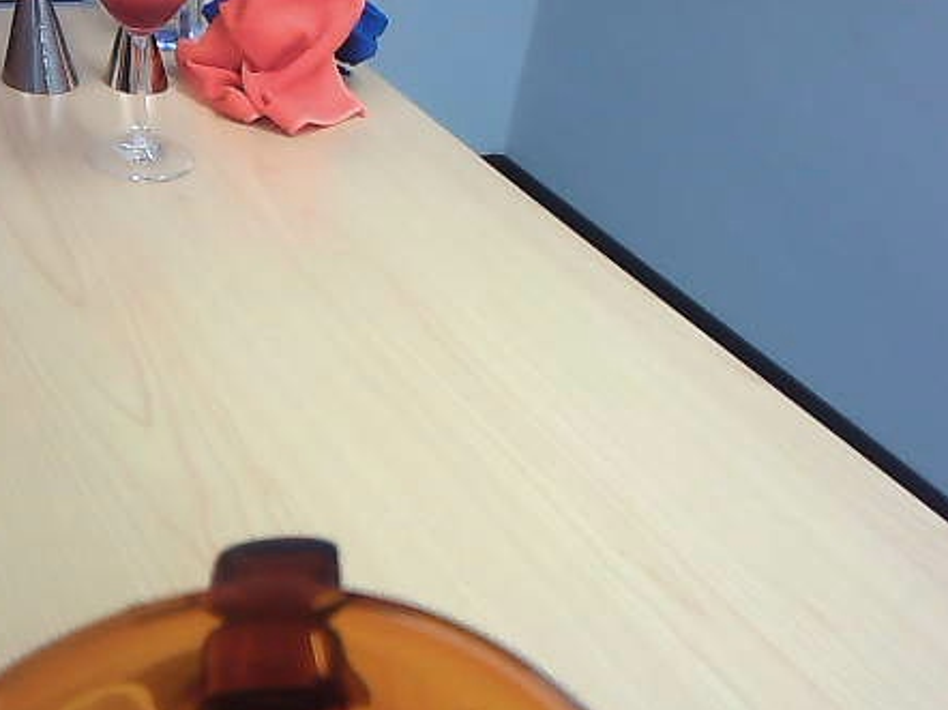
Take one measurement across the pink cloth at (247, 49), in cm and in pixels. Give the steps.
Physical size ~ 13.3 cm
Endpoints: (179, 49), (335, 49)
Apparent size = 335 - 179 = 156 px
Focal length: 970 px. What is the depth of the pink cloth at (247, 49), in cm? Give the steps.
Distance from the camera = focal length * physical size / apparent size = 970 * 13.3 / 156 = 82.7 cm
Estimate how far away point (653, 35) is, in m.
2.012
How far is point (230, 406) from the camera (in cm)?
52.9
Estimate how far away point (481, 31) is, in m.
2.261
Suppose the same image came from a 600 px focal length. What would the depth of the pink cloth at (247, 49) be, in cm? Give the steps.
Distance from the camera = focal length * physical size / apparent size = 600 * 13.3 / 156 = 51.2 cm
